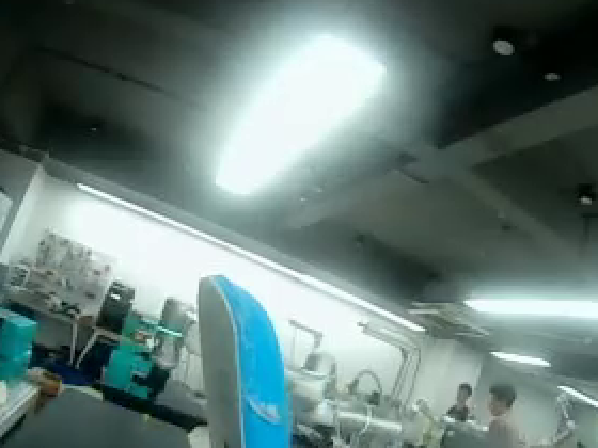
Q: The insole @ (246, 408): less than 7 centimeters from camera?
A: no
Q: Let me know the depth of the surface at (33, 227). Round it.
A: 376 centimeters
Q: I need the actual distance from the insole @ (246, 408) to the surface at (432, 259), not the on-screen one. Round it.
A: 432 centimeters
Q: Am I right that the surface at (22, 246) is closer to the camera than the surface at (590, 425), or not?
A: yes
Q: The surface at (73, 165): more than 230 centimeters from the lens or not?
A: yes
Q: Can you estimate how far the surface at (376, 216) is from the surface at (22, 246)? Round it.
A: 326 centimeters
